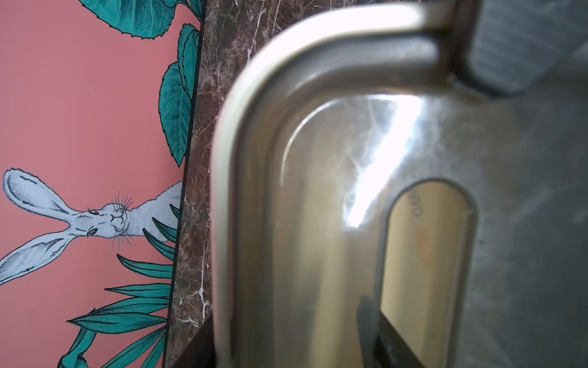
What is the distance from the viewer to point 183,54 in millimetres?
564

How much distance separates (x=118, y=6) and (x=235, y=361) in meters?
0.60

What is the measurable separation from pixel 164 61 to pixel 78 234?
0.37m

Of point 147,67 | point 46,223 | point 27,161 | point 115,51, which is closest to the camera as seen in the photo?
point 27,161

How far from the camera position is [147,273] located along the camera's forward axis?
1.760 feet

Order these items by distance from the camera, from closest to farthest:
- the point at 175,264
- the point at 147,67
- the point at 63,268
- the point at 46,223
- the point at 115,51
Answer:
the point at 46,223 → the point at 63,268 → the point at 115,51 → the point at 147,67 → the point at 175,264

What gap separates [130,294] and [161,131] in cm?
34.1

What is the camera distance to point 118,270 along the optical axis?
1.574ft

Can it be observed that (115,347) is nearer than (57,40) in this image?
No

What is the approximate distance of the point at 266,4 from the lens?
49.5 centimetres

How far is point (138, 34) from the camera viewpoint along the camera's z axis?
466 mm

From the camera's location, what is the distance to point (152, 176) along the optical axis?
0.52 meters

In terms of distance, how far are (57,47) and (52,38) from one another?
0.038 ft

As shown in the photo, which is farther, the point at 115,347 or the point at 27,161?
the point at 115,347

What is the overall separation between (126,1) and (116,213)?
390mm

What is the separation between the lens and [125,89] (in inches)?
18.03

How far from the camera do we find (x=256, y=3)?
50.6 cm

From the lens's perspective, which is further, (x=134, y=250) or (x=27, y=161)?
(x=134, y=250)

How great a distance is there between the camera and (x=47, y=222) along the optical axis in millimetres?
377

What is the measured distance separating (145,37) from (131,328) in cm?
58.8

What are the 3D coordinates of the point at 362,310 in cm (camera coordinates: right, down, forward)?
(2.8, 4.8, 9.5)

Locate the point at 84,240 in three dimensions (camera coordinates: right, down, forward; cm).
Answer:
(-38.0, 9.6, 42.5)

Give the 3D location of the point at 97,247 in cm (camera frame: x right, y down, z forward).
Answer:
(-37.2, 11.2, 44.4)
